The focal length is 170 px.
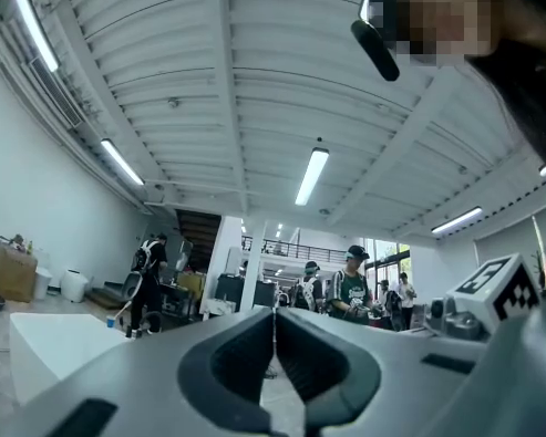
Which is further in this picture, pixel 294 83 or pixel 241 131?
pixel 241 131

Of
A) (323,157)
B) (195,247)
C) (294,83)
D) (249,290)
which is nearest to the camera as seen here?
(294,83)

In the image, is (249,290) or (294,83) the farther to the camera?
(249,290)

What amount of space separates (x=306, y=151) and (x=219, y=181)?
1.716 meters

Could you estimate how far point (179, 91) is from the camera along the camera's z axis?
144.9 centimetres

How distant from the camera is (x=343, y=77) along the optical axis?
118.0 centimetres

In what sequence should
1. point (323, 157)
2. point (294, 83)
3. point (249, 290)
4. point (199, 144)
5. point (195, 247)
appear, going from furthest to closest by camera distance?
point (195, 247) > point (249, 290) > point (199, 144) > point (323, 157) > point (294, 83)

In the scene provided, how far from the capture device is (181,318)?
2502mm

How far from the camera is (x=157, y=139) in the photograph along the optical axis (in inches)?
84.01

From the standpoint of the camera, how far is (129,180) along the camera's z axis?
3134mm

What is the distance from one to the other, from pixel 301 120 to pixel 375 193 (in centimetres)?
181.3

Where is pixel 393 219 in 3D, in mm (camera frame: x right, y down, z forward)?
(2697, 3, 3270)

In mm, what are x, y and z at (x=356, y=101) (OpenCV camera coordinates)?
(804, -1155, 1356)

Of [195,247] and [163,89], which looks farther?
[195,247]

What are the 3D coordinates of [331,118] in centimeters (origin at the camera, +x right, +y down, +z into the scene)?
(62.4, -107.3, 160.0)

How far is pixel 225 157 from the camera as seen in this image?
240.4cm

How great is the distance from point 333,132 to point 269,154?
89.5cm

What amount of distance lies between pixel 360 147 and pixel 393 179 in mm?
884

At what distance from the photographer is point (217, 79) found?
1.193 m

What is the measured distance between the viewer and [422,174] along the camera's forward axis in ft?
6.355

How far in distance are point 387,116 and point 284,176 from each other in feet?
5.380

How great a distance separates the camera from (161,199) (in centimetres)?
375.6

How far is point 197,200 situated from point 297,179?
2343 millimetres
